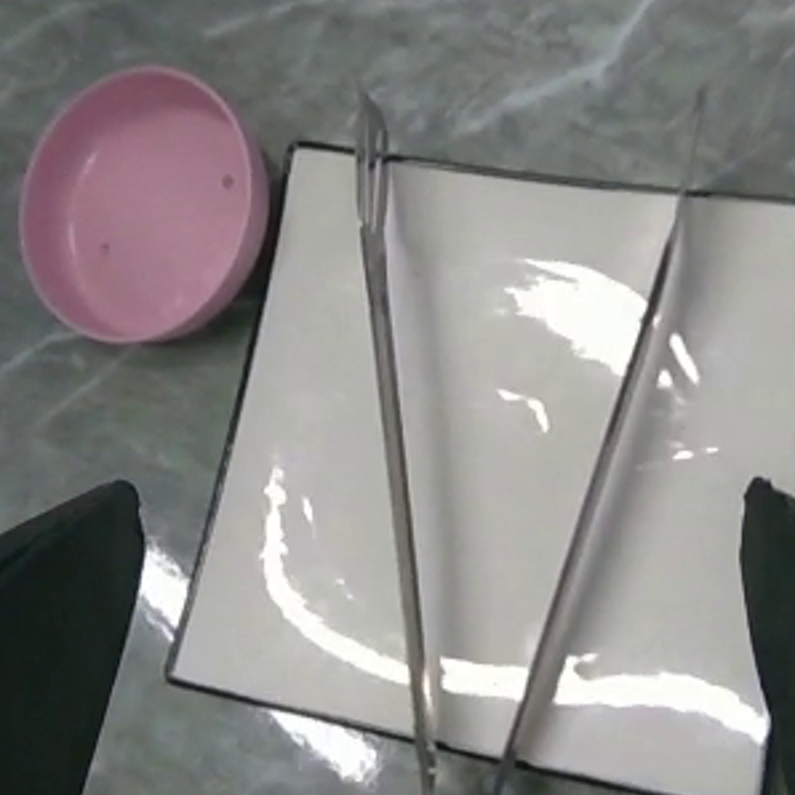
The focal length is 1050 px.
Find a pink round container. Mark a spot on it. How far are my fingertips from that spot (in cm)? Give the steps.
Where the fingertips would meet: pixel (433, 511), depth ≈ 14.9 cm
Pink round container: pixel (145, 185), depth ≈ 44.6 cm
Ahead = object depth - fingertip depth = 44.6 - 14.9 = 29.7 cm
Right of the fingertips ≈ -13.3 cm
Down from the fingertips ≈ -10.2 cm
Total distance = √(ahead² + right² + down²) = √(29.7² + (-13.3)² + (-10.2)²) = 34.1 cm
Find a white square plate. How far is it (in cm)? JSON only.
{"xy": [518, 273], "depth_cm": 40.5}
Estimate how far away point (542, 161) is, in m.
0.427
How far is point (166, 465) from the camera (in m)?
0.427
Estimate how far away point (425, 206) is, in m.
0.416
